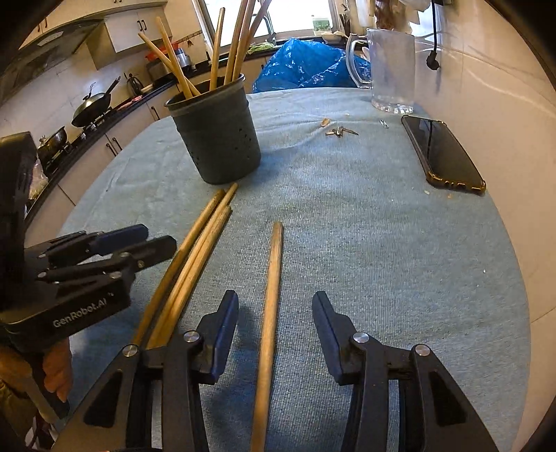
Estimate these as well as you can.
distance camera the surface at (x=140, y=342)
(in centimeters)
12.6
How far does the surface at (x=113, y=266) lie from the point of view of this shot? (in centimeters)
9.7
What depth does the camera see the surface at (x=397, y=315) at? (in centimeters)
11.0
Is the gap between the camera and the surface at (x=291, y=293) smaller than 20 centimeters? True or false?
True
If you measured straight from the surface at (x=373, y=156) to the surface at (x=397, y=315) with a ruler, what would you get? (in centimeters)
16.7
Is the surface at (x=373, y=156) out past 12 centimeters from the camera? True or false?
True
